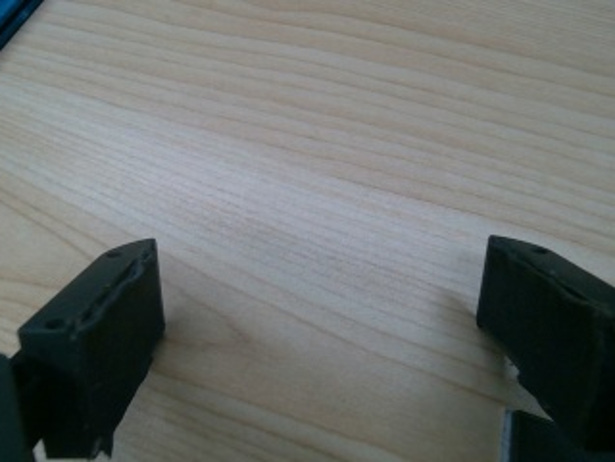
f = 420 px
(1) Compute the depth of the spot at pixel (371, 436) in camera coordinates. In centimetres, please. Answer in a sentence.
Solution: The depth of the spot at pixel (371, 436) is 9.1 cm.
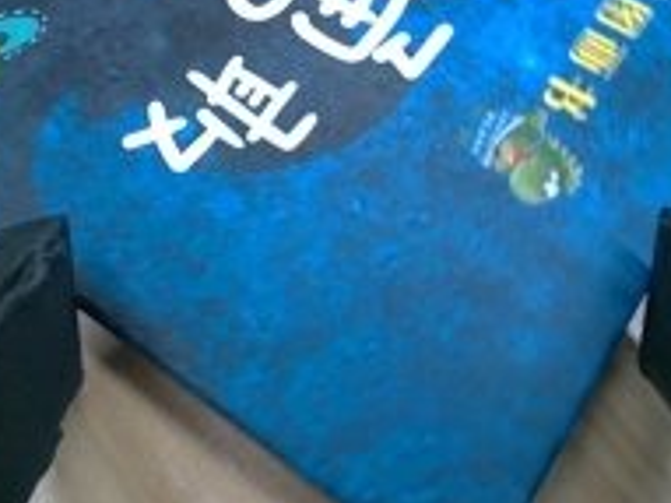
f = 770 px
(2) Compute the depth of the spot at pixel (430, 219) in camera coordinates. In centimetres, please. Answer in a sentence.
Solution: The depth of the spot at pixel (430, 219) is 9.5 cm.
